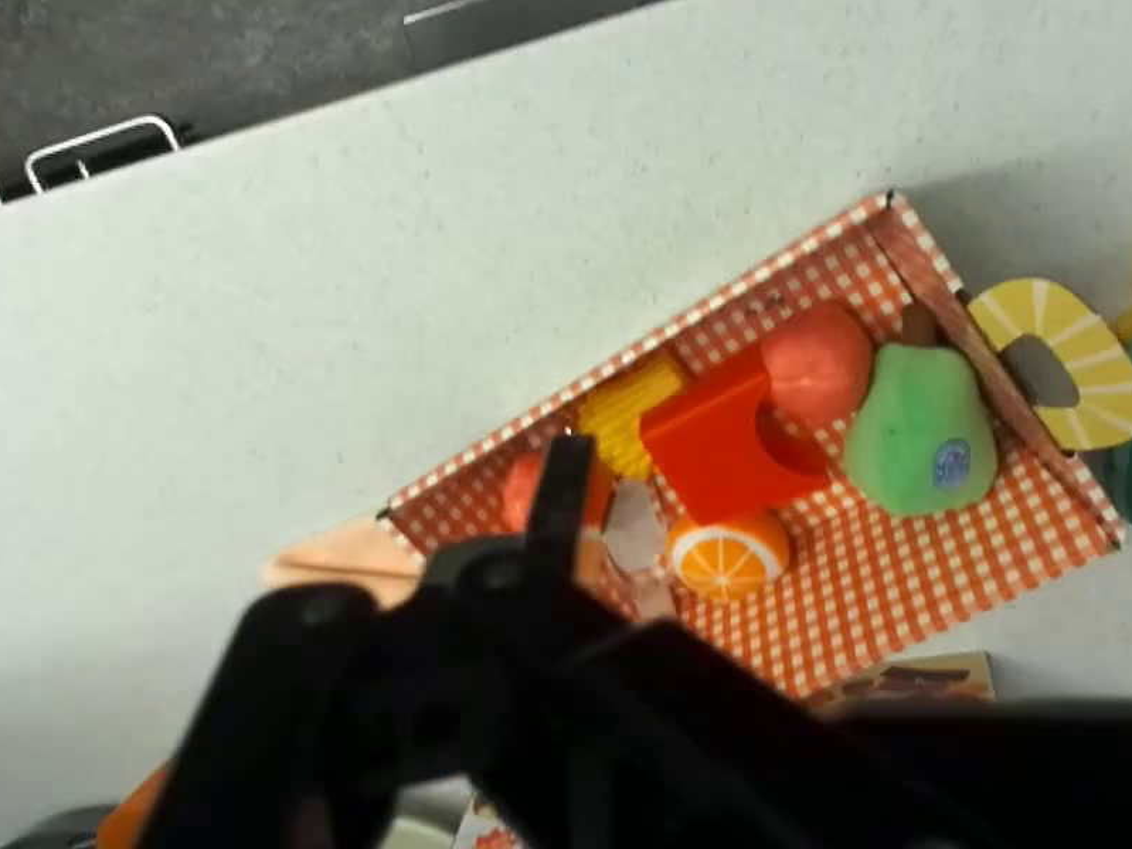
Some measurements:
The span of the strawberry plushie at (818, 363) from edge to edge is 48 millimetres.
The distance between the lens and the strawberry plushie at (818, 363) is 449 millimetres.
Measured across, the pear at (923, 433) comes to 62 millimetres.
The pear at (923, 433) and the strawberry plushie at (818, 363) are 53 millimetres apart.
